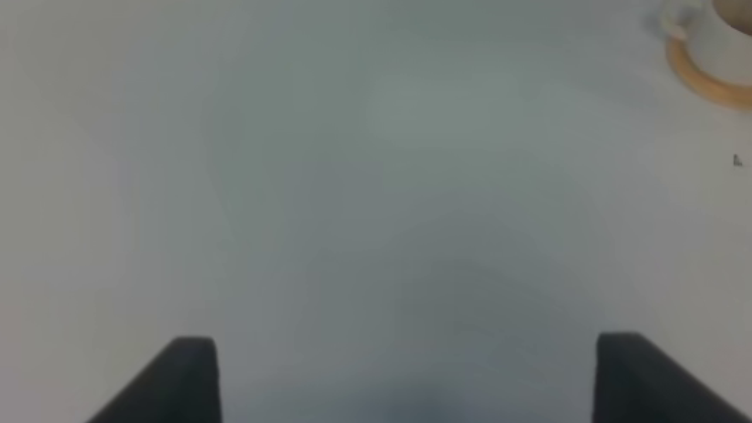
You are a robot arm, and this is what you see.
### What is the depth gap between the gripper fingertips and the round orange coaster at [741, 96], along the approach direction only? In cm, please. Roughly is fine.
35

### Camera view: the round orange coaster left or right of the gripper?
right

### how far is the hand from the small white cylindrical teacup at the finger tips
In cm, please. Roughly is fine.
42

